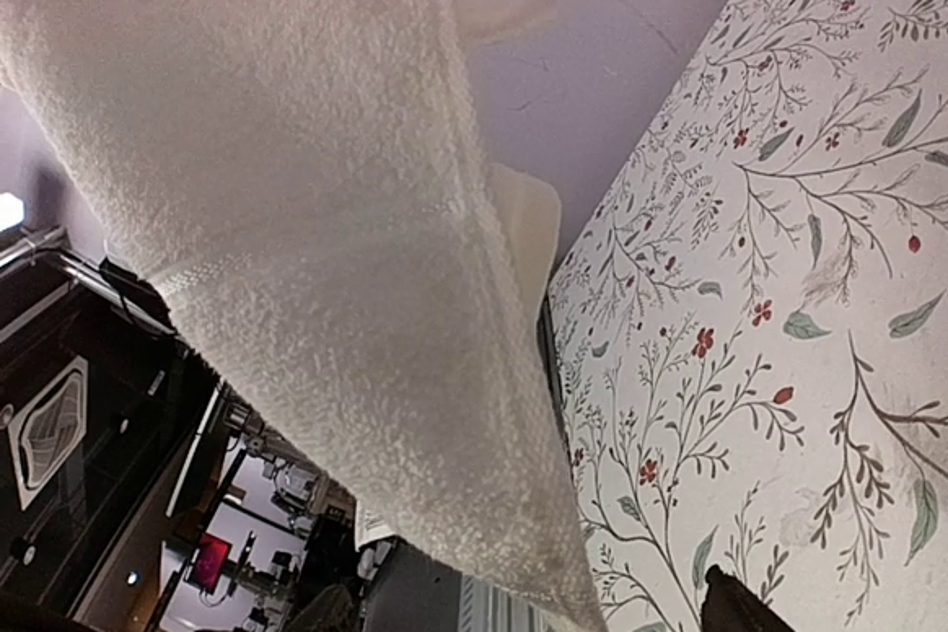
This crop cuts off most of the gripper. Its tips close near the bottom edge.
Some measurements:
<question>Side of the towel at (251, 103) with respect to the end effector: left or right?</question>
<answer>left</answer>
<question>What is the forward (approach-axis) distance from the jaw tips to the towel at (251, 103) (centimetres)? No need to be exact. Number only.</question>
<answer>3</answer>
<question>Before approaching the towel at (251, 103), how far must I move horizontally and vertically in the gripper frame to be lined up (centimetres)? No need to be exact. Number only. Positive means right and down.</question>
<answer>[-5, -9]</answer>
